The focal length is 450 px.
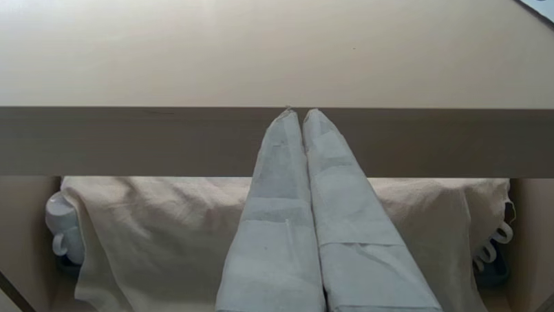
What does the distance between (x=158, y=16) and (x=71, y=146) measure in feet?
0.564

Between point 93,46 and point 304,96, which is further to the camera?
point 93,46

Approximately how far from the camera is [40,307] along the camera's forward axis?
28.99 inches

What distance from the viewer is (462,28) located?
477 mm

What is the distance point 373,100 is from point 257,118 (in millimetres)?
102

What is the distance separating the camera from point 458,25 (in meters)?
0.481

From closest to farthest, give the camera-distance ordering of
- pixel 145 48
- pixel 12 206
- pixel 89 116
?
pixel 89 116
pixel 145 48
pixel 12 206

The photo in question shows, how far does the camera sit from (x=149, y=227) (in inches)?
28.49

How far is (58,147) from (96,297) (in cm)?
42.8

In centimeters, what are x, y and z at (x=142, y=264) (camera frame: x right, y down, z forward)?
(-22.6, 18.0, 74.7)

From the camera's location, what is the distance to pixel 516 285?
0.766 meters

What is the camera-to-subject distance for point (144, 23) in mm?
480

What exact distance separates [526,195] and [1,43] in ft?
2.487

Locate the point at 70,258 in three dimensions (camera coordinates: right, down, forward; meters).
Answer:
(-0.354, 0.175, 0.759)

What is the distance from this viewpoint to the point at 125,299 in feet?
2.497

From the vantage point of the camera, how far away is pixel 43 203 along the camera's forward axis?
726 mm

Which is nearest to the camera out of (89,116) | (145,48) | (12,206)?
(89,116)

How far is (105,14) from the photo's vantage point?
494 millimetres

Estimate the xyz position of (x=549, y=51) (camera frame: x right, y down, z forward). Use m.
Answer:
(0.269, -0.104, 0.449)

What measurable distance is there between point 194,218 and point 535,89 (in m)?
0.503

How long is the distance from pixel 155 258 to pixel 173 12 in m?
0.423

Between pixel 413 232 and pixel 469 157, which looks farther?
pixel 413 232

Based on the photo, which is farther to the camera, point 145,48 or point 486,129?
point 145,48
